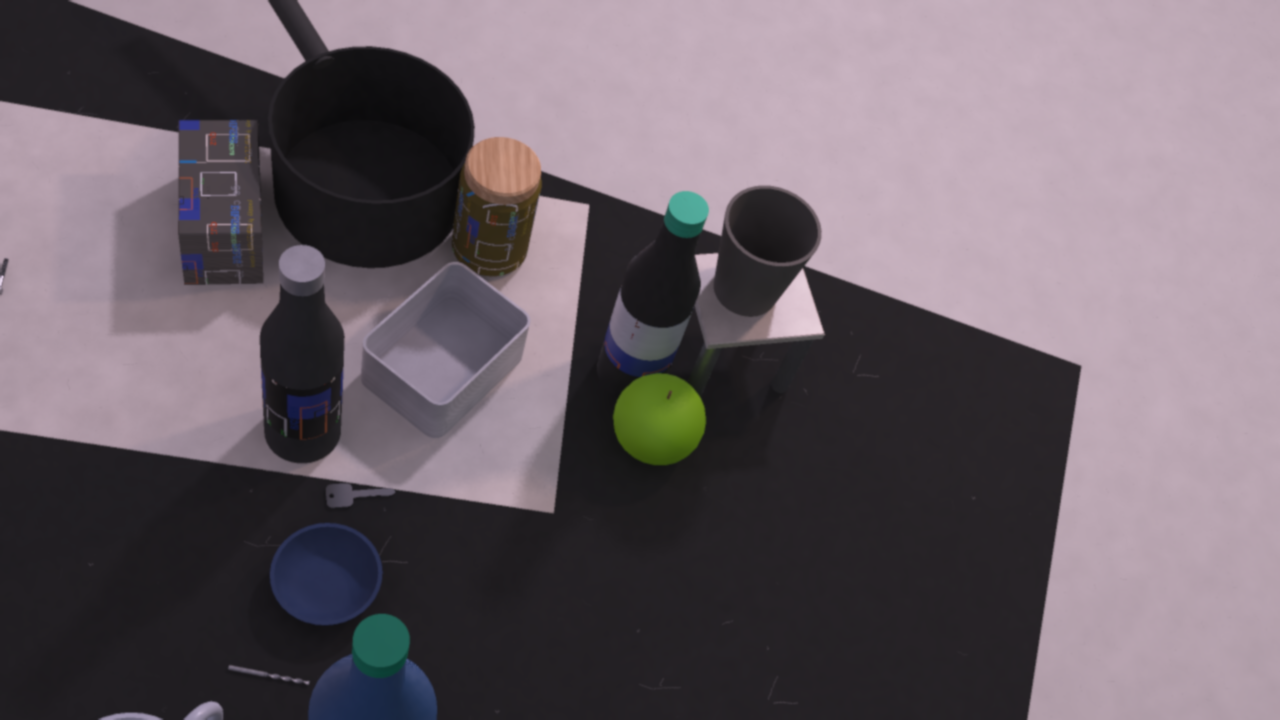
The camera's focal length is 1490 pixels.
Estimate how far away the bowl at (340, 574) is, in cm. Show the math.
True size ≈ 8.1 cm
Edges: (270, 574), (381, 574)
Size in pixels = 381 - 270 = 111 px
Distance from the camera = focal length × true size / size in pixels = 1490 × 8.1 / 111 = 108.7 cm
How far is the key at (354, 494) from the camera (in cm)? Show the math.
True size ≈ 5.2 cm
Edges: (326, 497), (394, 491)
Size in pixels = √((394 - 326)² + (497 - 491)²) = 68 px
Distance from the camera = focal length × true size / size in pixels = 1490 × 5.2 / 68 = 113.9 cm
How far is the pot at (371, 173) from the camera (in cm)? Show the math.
True size ≈ 19.4 cm
Edges: (371, 46), (371, 267)
Size in pixels = 267 - 46 = 221 px
Distance from the camera = focal length × true size / size in pixels = 1490 × 19.4 / 221 = 130.8 cm
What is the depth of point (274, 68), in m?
2.404
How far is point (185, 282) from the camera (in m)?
1.236
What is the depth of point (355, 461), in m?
1.184
